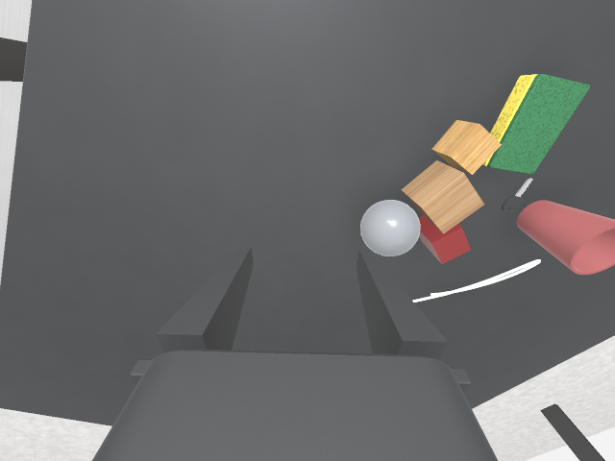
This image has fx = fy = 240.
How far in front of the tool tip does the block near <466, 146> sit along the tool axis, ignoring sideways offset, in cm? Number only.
11.4
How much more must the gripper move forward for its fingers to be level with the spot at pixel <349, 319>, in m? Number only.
0.146
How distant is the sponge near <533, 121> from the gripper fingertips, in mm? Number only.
272
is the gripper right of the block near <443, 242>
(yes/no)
No.
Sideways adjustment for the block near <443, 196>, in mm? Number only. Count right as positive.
141
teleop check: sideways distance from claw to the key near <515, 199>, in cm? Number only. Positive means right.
27.0
